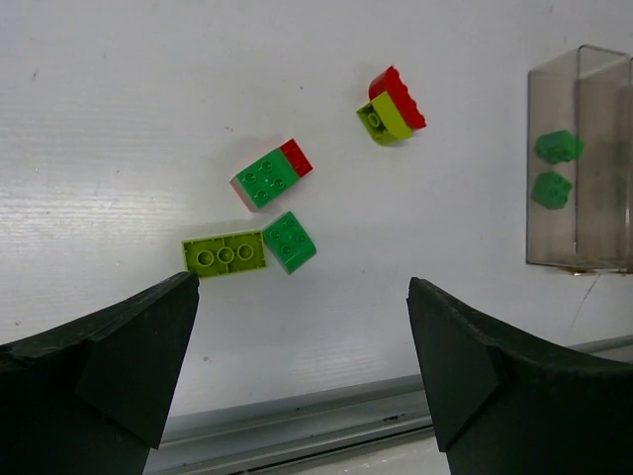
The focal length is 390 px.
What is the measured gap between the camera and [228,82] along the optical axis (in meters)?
0.328

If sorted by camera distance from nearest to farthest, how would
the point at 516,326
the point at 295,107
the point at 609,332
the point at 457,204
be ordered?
the point at 295,107 < the point at 457,204 < the point at 516,326 < the point at 609,332

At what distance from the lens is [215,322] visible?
1.074 feet

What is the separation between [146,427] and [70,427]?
36 millimetres

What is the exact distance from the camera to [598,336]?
19.10 inches

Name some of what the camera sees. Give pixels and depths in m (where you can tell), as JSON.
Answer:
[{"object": "bins", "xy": [581, 157]}, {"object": "yellow-green brick", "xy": [223, 255], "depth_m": 0.317}, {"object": "green brick", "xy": [290, 239], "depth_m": 0.328}]

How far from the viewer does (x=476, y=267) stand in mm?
418

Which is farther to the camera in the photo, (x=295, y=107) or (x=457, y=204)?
(x=457, y=204)

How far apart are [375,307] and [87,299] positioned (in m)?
0.248

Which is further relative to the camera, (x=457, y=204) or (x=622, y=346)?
(x=622, y=346)

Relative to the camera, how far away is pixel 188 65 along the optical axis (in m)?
0.316

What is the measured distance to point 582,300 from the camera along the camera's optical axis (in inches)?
18.65

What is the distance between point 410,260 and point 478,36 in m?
0.255

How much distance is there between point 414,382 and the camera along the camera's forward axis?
0.398m

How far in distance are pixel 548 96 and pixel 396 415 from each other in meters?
0.375

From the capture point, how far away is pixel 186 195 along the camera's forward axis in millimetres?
317

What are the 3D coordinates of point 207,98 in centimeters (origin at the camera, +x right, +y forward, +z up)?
(-9.1, 32.2, 11.9)

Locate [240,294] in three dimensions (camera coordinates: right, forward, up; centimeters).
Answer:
(-6.5, 33.4, -4.6)
